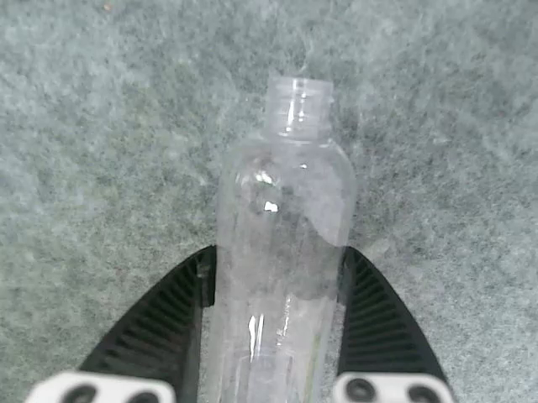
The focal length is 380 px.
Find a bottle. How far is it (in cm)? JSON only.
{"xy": [287, 188], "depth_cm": 12.6}
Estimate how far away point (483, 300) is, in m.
0.163
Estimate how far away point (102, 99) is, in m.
0.127
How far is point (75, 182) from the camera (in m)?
0.136
